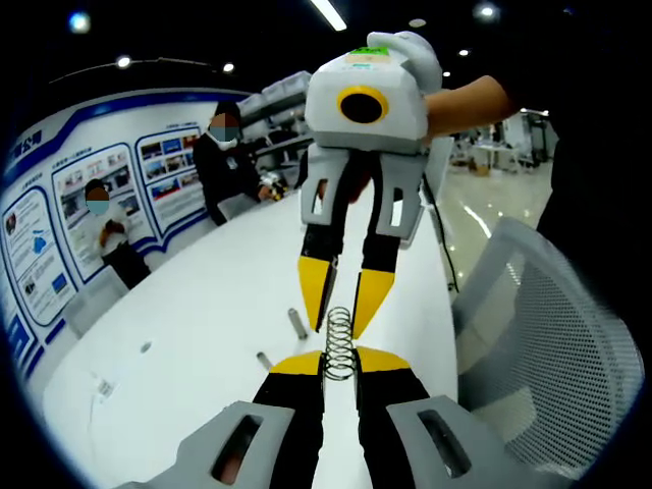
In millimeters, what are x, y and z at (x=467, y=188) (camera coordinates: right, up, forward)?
(2308, 1041, 3072)

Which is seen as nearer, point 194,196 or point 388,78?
point 388,78

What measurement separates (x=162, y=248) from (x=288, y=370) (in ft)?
7.845

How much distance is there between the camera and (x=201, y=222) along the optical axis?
2.216 metres

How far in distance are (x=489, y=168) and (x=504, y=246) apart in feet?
16.233

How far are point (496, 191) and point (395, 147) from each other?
12.762 feet

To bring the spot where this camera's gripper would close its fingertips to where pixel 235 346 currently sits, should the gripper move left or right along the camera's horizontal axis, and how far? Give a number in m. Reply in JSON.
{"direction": "left", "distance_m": 0.170}

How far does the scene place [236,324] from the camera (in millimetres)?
374

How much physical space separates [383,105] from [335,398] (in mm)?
282

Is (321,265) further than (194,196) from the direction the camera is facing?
No

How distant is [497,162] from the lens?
3.264 metres

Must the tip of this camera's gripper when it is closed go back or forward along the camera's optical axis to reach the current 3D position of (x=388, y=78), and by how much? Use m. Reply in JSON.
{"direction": "back", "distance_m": 0.036}

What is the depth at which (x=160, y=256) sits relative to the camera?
1707mm

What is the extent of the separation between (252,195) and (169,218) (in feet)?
3.915

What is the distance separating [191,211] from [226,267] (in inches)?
78.05

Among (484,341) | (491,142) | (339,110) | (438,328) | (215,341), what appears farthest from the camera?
(491,142)

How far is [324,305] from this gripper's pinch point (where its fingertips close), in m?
0.031

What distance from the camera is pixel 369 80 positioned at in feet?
0.267

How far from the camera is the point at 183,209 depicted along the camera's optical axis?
1.973m

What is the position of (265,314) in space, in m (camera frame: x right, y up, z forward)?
(-0.129, -0.125, 0.391)

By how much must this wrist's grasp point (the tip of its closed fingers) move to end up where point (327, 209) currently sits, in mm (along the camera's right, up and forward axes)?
(-6, 85, 23)

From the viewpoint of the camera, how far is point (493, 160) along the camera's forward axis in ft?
10.732

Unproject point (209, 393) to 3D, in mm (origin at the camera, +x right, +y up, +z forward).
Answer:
(-184, -216, 231)

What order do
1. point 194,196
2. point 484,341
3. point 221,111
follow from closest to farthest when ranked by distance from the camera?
point 484,341
point 221,111
point 194,196

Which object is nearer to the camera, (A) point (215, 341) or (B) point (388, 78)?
(B) point (388, 78)

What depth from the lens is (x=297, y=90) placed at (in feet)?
6.106

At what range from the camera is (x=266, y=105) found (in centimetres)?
207.3
